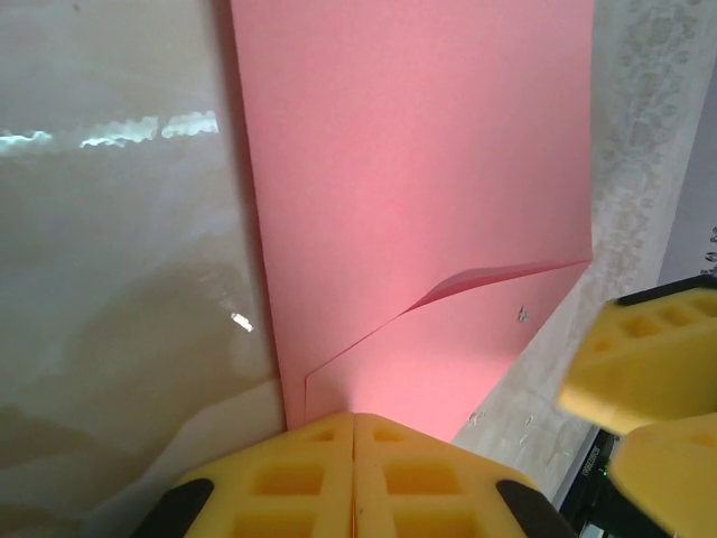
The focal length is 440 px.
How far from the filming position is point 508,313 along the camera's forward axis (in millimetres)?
152

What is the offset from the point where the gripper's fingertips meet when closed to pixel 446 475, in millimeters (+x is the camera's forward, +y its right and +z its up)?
(-24, 14, 2)

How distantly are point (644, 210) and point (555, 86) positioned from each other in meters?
0.256

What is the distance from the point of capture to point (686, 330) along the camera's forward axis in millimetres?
107

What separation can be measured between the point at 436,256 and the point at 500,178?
34mm

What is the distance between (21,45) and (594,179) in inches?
8.61

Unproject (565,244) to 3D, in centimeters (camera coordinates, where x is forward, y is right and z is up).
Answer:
(18.5, 9.0, 1.2)

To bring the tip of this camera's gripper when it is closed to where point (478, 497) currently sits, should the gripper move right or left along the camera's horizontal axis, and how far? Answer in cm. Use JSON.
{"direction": "right", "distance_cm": 1.6}

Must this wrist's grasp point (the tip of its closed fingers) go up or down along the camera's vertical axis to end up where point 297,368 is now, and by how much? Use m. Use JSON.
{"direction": "up", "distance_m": 0.017}

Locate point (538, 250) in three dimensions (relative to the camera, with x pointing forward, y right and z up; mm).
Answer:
(162, 69, 8)

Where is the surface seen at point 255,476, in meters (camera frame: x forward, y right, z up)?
(0.067, -0.015, -0.031)

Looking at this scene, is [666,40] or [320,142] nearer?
[320,142]

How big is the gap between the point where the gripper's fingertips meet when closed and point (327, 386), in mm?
15

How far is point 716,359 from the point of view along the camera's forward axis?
109mm

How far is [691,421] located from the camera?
84 mm

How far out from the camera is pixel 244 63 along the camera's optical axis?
5.8 cm

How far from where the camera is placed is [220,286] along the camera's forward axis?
0.064 m

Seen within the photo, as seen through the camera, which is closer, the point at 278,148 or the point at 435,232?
the point at 278,148

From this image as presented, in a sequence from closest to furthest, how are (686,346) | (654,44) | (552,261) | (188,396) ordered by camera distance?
(188,396) → (686,346) → (552,261) → (654,44)

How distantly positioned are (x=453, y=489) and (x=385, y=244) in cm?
4.5

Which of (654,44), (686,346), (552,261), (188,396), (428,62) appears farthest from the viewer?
(654,44)

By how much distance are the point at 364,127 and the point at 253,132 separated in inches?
0.89

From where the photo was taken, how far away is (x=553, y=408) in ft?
0.849

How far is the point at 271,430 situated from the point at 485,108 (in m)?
0.086

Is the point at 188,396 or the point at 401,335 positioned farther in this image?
the point at 401,335

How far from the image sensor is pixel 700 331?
10.5 cm

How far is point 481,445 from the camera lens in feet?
0.567
